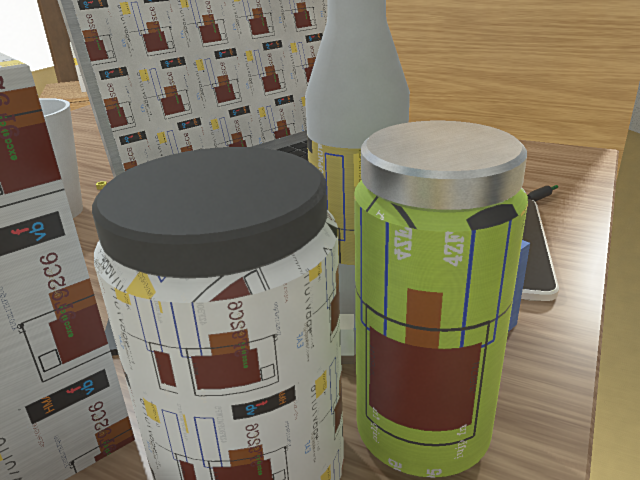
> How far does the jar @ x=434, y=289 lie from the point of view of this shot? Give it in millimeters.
199 millimetres
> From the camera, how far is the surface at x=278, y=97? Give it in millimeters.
617 millimetres
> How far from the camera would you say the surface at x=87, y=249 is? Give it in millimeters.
456 millimetres
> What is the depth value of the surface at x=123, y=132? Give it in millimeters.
517 millimetres
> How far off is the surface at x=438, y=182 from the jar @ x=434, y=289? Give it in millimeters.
40 millimetres
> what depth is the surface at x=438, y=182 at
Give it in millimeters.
182 millimetres
